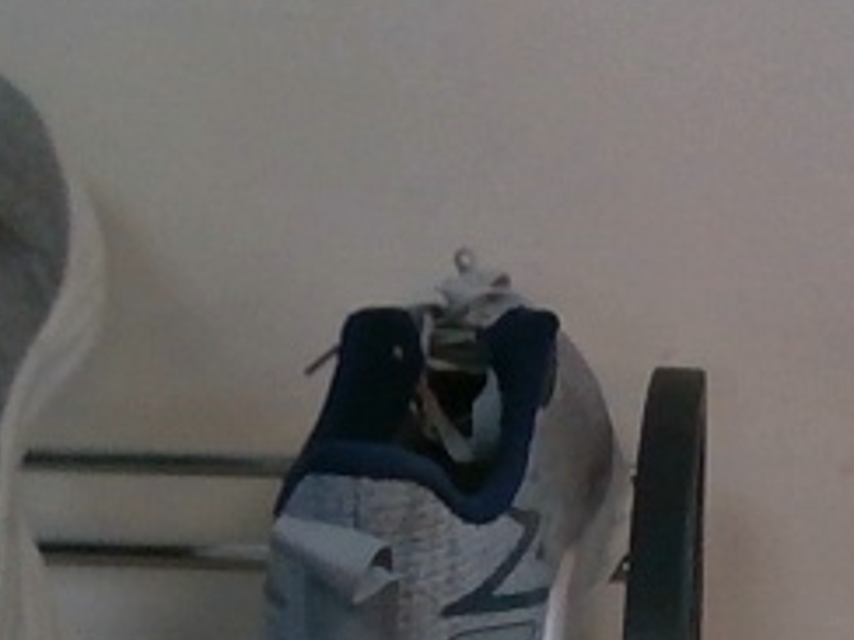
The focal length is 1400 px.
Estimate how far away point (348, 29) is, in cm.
46.0
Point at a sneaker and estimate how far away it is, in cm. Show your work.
Location: (453, 491)
Endpoints: (270, 562), (563, 611)
Apparent size = √((563 - 270)² + (611 - 562)²) = 297 px
Real size ≈ 7.2 cm
Depth = focal length × real size / apparent size = 1400 × 7.2 / 297 = 33.9 cm
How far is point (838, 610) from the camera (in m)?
0.58
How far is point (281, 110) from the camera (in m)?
0.47
